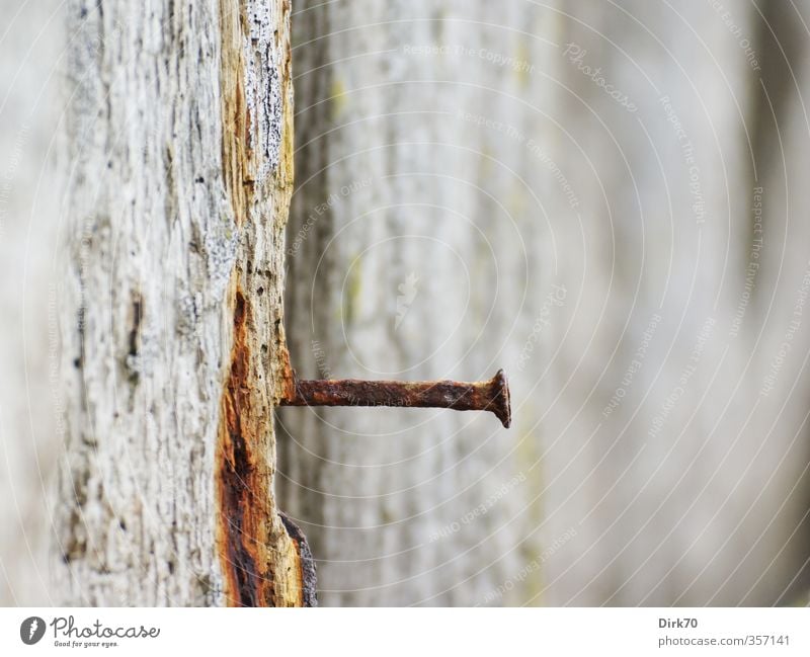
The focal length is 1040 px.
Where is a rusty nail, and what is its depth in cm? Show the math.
Pixel: (408, 394)
Opposite edges: (285, 398), (507, 398)
Apparent size = 507 - 285 = 222 px
Physical size ≈ 3.5 cm
Depth = focal length · physical size / apparent size = 1040 · 3.5 / 222 = 16.4 cm
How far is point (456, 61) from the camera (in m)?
0.213
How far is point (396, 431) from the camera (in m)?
0.217
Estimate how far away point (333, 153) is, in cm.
21.3
